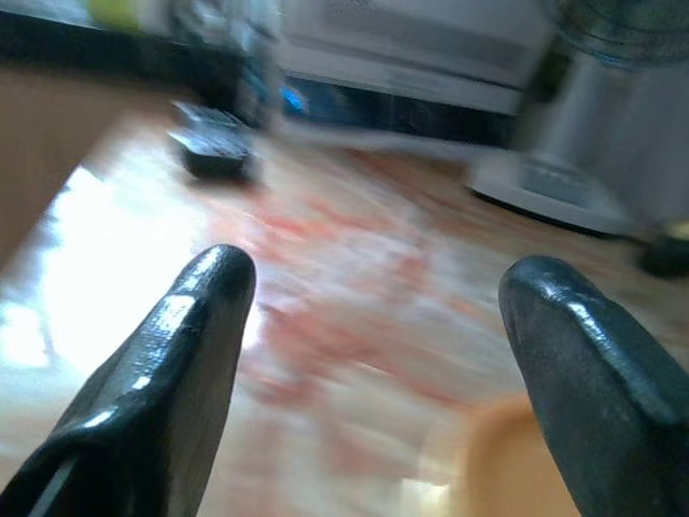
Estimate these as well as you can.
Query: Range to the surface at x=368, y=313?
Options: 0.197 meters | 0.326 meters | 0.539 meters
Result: 0.326 meters
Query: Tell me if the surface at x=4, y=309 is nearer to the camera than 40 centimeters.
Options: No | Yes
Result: Yes
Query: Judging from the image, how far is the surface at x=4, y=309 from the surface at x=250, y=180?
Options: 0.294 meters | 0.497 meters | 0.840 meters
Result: 0.294 meters
